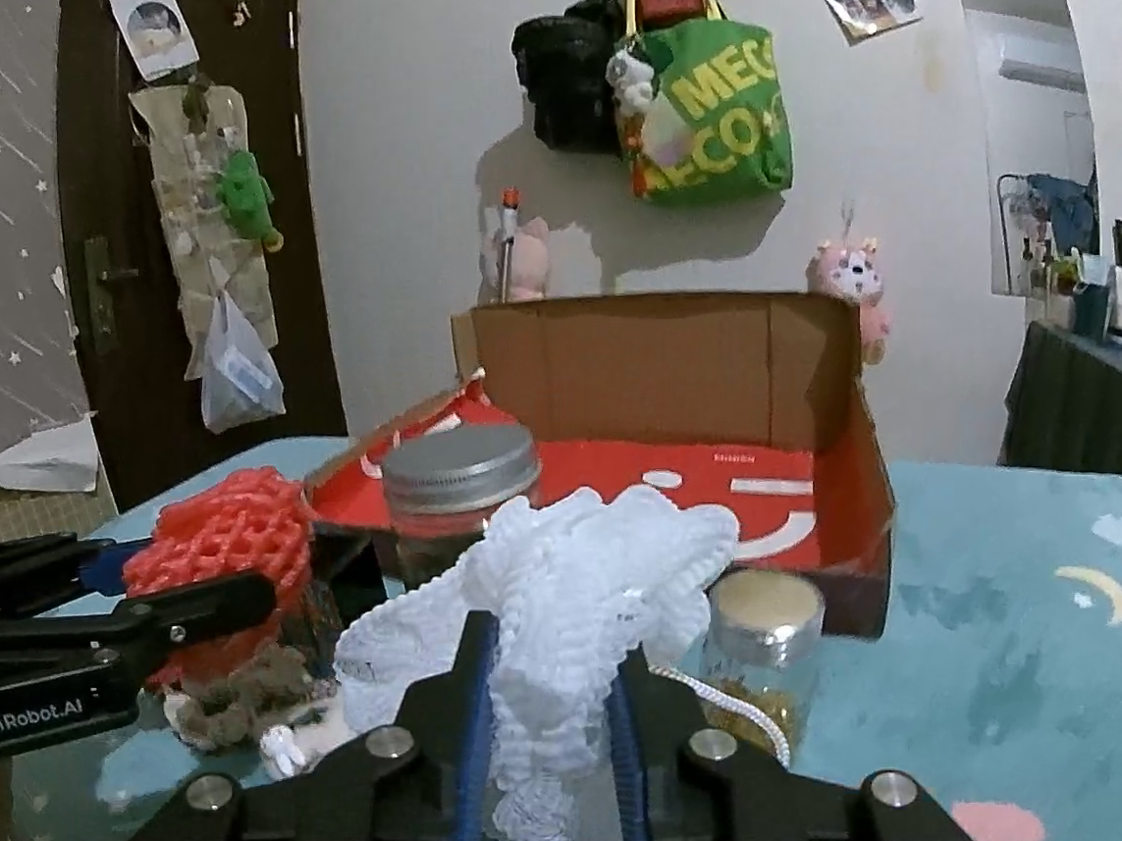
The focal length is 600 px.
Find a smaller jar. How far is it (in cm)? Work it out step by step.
Location: (445, 481)
Endpoints: (391, 518), (537, 481)
Apparent size = √((537 − 391)² + (518 − 481)²) = 151 px
Real size ≈ 5.1 cm
Depth = focal length × real size ÷ apparent size = 600 × 5.1 ÷ 151 = 20.3 cm
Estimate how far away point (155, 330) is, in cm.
113.0
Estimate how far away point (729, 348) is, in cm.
48.6
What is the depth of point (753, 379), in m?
0.49
